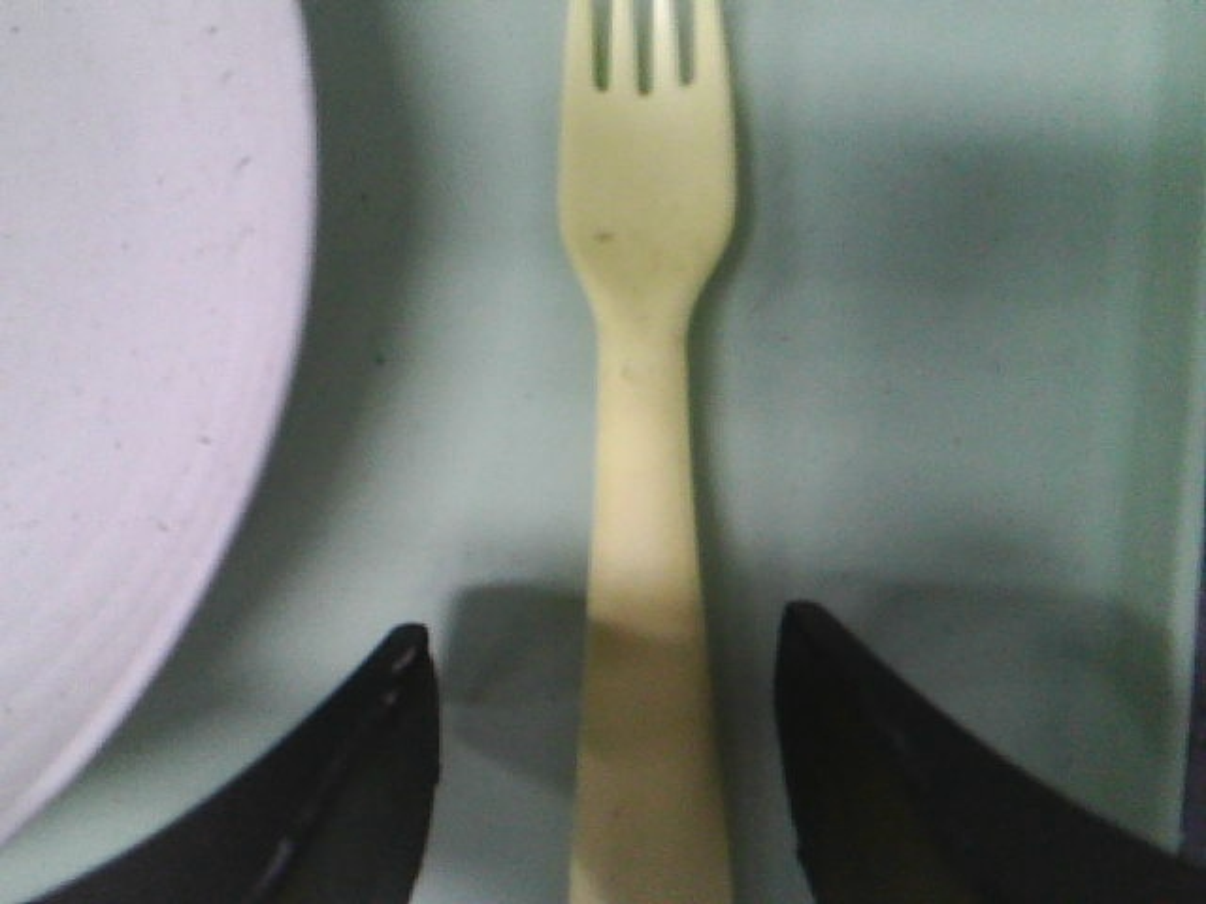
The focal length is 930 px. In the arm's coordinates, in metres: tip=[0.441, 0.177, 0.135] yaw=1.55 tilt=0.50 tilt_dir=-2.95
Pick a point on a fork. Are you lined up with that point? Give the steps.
Fork: at (649, 471)
Going straight down, the gripper lands at: (626, 678)
Gap right in the image ≈ 0.003 m
Gap up in the image ≈ 0.027 m
Image right, in the arm's axes = (cos(yaw), sin(yaw)) = (cos(1.55), sin(1.55)) = (0.021, 1.000)
Image up, in the arm's axes = (-sin(yaw), cos(yaw)) = (-1.000, 0.021)
Move = gap right × image right + gap up × image up = 0.003 × (0.021, 1.000) + 0.027 × (-1.000, 0.021) = (-0.027, 0.004) m
Target = tip + move = (0.441, 0.177) + (-0.027, 0.004) = (0.414, 0.181) m
Length of the move = √((-0.027)² + 0.004²) = 0.027 m
Lined up (within 0.02 m)? 0.027 ≥ 0.02, so no
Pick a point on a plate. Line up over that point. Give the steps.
Plate: at (134, 356)
Going straight down, the gripper lands at: (626, 678)
Gap right in the image ≈ -0.072 m
Gap up in the image ≈ 0.047 m
Image right, in the arm's axes = (cos(yaw), sin(yaw)) = (cos(1.55), sin(1.55)) = (0.021, 1.000)
Image up, in the arm's axes = (-sin(yaw), cos(yaw)) = (-1.000, 0.021)
Move = gap right × image right + gap up × image up = -0.072 × (0.021, 1.000) + 0.047 × (-1.000, 0.021) = (-0.049, -0.071) m
Target = tip + move = (0.441, 0.177) + (-0.049, -0.071) = (0.392, 0.106) m
Length of the move = √((-0.049)² + (-0.071)²) = 0.086 m
Lined up before moving (within 0.02 m)? 0.086 ≥ 0.02, so no
